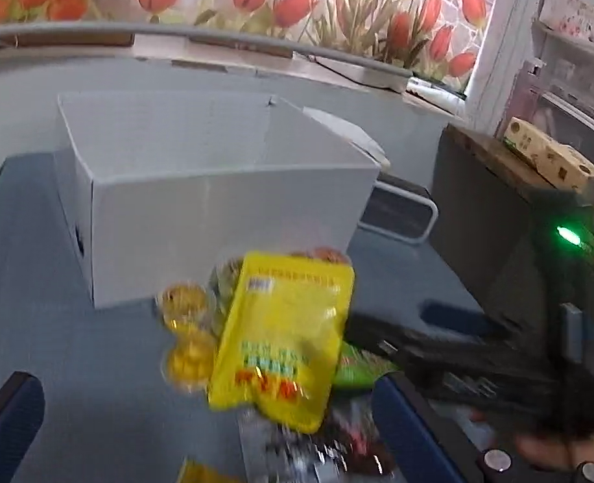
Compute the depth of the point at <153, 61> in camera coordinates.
The depth is 52.9 cm.

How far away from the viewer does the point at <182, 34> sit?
51.2 cm from the camera.

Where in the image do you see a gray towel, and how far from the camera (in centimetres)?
No gray towel in view, so I can't say.

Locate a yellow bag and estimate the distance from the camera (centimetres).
<279, 339>, 27.3 cm

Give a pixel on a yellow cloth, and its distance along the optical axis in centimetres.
I don't see the yellow cloth anywhere in the frame.

